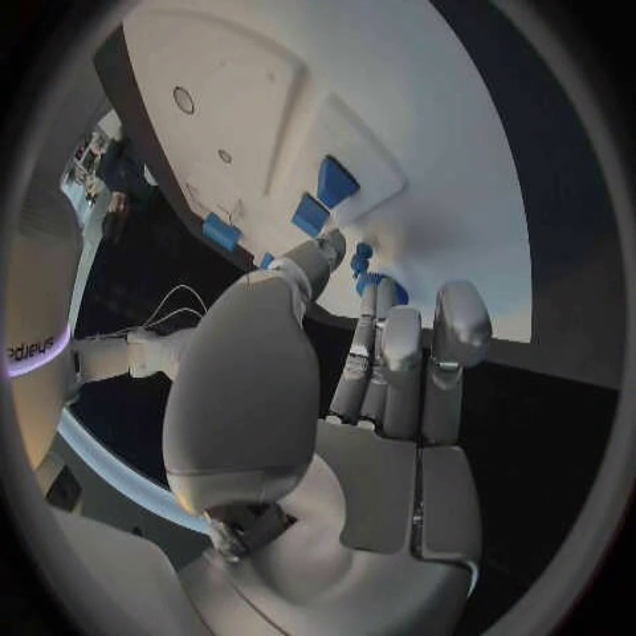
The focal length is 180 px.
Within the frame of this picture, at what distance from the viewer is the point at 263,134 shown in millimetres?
84

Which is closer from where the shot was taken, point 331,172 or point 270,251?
point 331,172

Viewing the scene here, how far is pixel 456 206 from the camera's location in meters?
0.070

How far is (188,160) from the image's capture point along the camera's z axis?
0.139 meters

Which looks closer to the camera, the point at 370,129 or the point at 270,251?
the point at 370,129

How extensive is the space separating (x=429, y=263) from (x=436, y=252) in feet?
0.041

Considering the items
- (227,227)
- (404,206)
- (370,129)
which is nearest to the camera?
(370,129)

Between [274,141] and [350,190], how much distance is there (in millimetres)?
52

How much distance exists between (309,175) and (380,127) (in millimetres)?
51

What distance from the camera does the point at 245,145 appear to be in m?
0.096

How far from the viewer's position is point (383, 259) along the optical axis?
0.480 feet

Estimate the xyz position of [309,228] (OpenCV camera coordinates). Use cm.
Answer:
(-0.7, -4.9, 11.8)

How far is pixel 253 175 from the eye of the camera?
12.3cm

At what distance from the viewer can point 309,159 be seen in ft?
0.293

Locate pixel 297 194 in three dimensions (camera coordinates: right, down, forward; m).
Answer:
(-0.016, -0.074, 0.121)

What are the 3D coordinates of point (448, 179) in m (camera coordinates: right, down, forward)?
(0.061, -0.053, 0.063)

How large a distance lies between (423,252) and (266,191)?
13.4 centimetres

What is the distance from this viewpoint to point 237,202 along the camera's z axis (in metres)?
0.178

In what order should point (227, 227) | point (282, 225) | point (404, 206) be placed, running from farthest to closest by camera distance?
point (227, 227) > point (282, 225) > point (404, 206)

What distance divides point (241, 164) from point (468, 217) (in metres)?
0.158

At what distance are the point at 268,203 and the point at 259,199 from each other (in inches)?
0.48

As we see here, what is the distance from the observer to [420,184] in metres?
0.074
